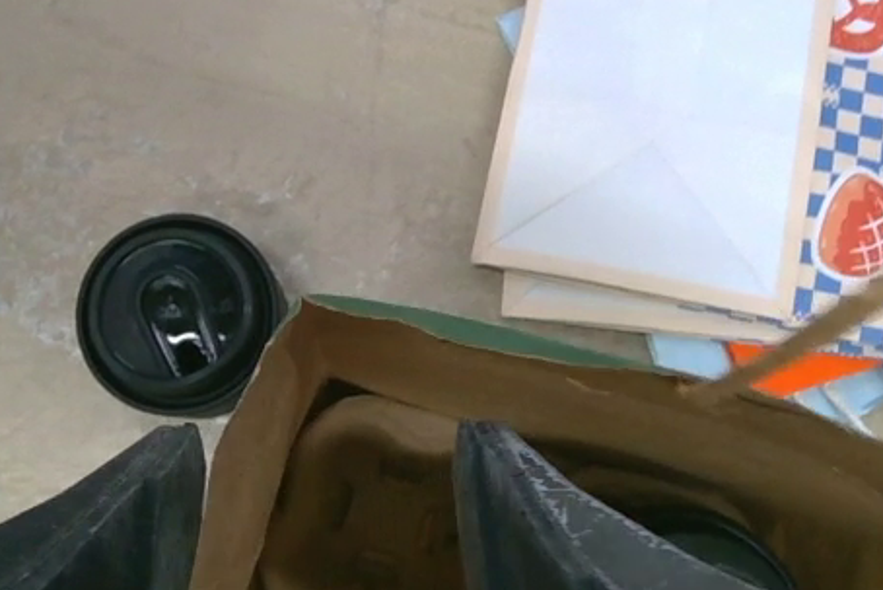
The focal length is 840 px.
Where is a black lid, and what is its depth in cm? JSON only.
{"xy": [177, 298], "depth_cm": 35.4}
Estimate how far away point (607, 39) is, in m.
0.423
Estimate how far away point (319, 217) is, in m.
0.428
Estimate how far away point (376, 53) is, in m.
0.445
